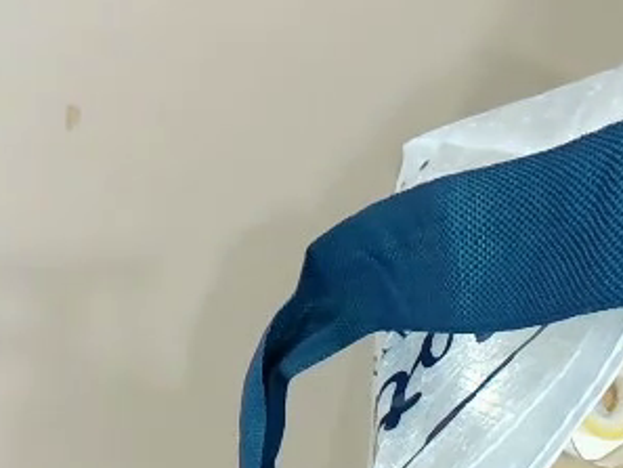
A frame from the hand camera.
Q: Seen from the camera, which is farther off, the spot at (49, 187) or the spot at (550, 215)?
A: The spot at (49, 187).
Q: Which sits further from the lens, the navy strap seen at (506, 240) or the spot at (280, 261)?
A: The spot at (280, 261).
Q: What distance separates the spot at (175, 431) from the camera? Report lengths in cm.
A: Approx. 37.1 cm.
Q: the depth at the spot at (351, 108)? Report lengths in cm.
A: Approx. 39.4 cm.
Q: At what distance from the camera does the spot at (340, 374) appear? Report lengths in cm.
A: Approx. 38.3 cm.
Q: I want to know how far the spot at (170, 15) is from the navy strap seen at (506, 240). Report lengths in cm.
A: Approx. 31.2 cm.
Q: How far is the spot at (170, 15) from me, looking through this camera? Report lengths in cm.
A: Approx. 38.5 cm.
